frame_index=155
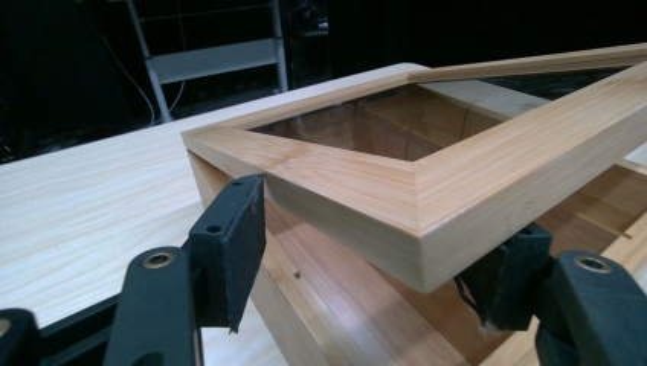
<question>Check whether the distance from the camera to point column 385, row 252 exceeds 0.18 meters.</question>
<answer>No.</answer>
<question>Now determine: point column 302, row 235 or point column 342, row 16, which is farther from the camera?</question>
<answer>point column 342, row 16</answer>
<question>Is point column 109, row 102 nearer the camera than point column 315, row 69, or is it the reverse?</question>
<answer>point column 109, row 102</answer>
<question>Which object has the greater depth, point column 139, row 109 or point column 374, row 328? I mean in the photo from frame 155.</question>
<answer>point column 139, row 109</answer>
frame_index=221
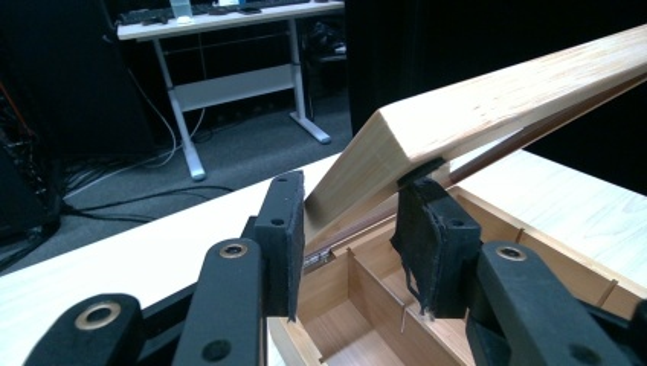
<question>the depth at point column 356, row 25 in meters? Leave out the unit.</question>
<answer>1.4</answer>
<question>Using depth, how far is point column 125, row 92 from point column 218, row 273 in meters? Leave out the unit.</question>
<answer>1.9</answer>
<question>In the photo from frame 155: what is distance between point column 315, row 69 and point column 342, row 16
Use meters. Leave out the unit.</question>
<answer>1.1</answer>
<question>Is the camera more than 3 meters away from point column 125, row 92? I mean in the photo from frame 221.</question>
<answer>No.</answer>
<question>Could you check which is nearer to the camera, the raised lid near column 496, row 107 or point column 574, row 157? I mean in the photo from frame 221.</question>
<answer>raised lid near column 496, row 107</answer>
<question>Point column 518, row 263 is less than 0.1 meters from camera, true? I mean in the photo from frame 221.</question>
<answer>Yes.</answer>
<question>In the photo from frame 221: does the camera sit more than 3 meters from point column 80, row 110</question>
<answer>No.</answer>
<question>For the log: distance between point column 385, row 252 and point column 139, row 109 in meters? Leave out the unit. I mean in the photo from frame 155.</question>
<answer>2.3</answer>
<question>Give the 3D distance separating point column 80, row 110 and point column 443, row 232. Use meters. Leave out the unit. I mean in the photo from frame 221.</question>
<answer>2.1</answer>
